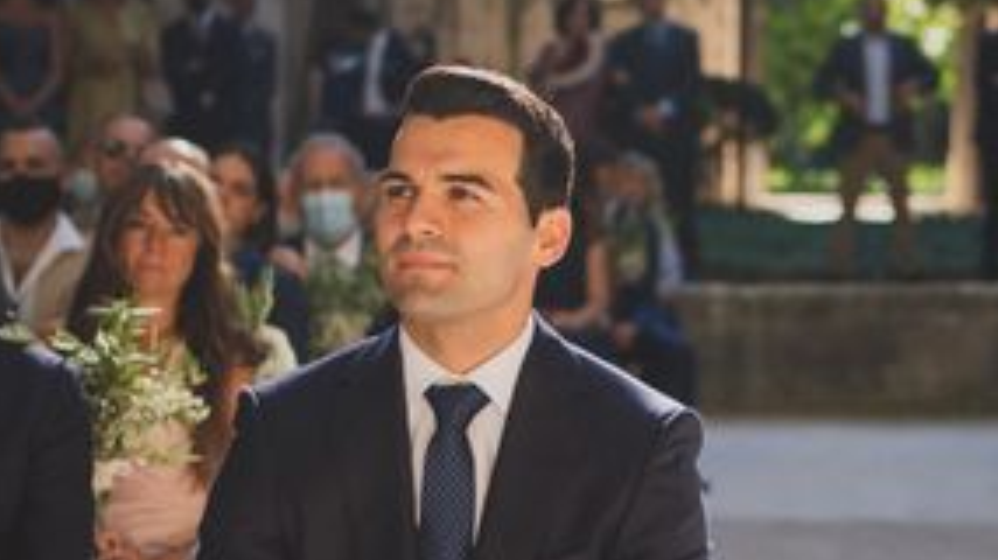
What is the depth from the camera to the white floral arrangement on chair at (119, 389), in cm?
561.7
